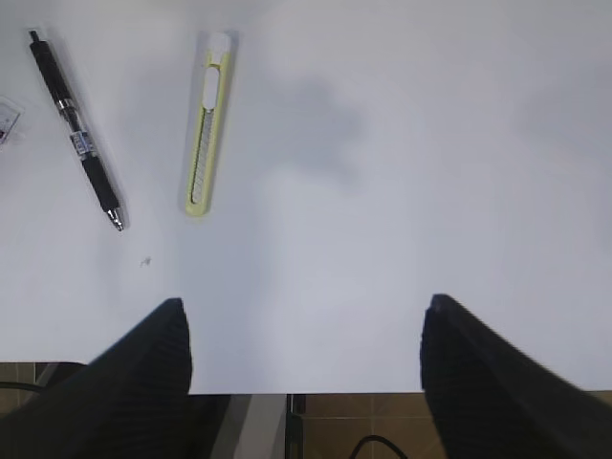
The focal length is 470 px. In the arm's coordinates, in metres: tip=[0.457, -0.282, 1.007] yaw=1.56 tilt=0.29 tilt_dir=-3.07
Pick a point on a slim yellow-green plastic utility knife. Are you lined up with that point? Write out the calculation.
Slim yellow-green plastic utility knife: at (220, 45)
Spot straight below the gripper: (305, 207)
Error right in the image ~ -0.057 m
Error up in the image ~ 0.111 m
Image right, in the arm's axes = (cos(yaw), sin(yaw)) = (cos(1.56), sin(1.56)) = (0.011, 1.000)
Image up, in the arm's axes = (-sin(yaw), cos(yaw)) = (-1.000, 0.011)
Move = error right * image right + error up * image up = -0.057 * (0.011, 1.000) + 0.111 * (-1.000, 0.011) = (-0.112, -0.056) m
Target = tip + move = (0.457, -0.282) + (-0.112, -0.056) = (0.345, -0.338) m
Length of the move = sqrt((-0.112)**2 + (-0.056)**2) = 0.125 m
Lined up (within 0.02 m)? 0.125 >= 0.02, so no
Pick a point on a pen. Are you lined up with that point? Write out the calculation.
Pen: at (48, 66)
Spot straight below the gripper: (305, 207)
Error right in the image ~ -0.172 m
Error up in the image ~ 0.096 m
Image right, in the arm's axes = (cos(yaw), sin(yaw)) = (cos(1.56), sin(1.56)) = (0.011, 1.000)
Image up, in the arm's axes = (-sin(yaw), cos(yaw)) = (-1.000, 0.011)
Move = error right * image right + error up * image up = -0.172 * (0.011, 1.000) + 0.096 * (-1.000, 0.011) = (-0.098, -0.171) m
Target = tip + move = (0.457, -0.282) + (-0.098, -0.171) = (0.359, -0.453) m
Length of the move = sqrt((-0.098)**2 + (-0.171)**2) = 0.197 m
Lined up (within 0.02 m)? 0.197 >= 0.02, so no
